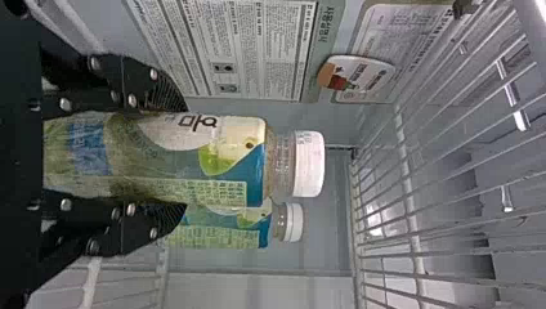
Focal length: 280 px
**Could you tell me the width of the white cap?**
Approx. 1.5 centimetres

**longest dimension the white cap**
Approx. 3.7 centimetres

**What's the camera's distance to the white cap?**
Approx. 15.0 centimetres

